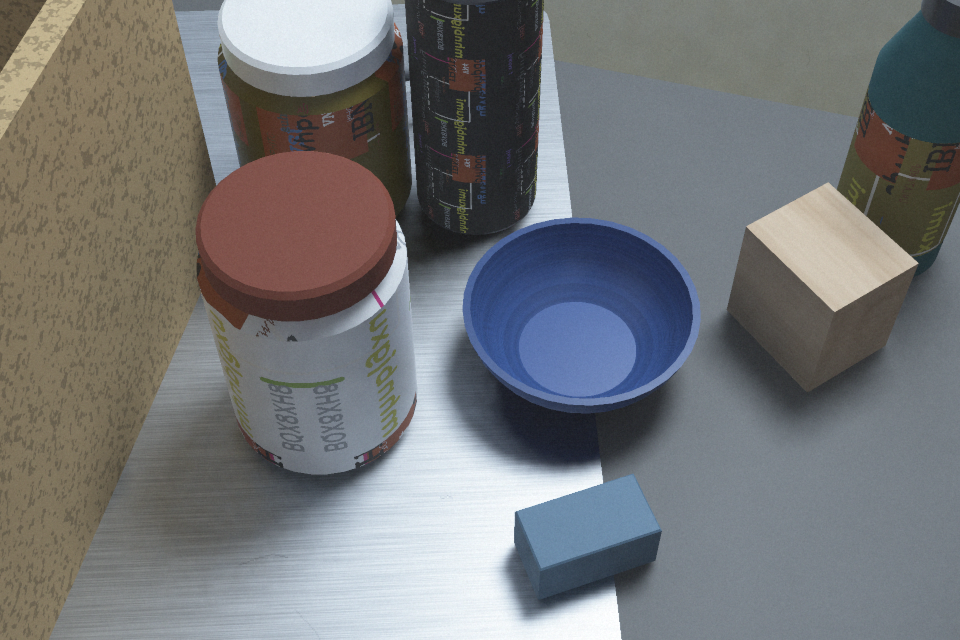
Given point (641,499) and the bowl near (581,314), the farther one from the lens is the bowl near (581,314).
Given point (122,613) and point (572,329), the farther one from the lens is point (572,329).
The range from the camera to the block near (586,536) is 460 millimeters.
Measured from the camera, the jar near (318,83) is 497 millimeters away.
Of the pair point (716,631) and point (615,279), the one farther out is point (615,279).
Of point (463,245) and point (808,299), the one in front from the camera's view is point (808,299).
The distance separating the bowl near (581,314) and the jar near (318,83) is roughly 143 millimeters.
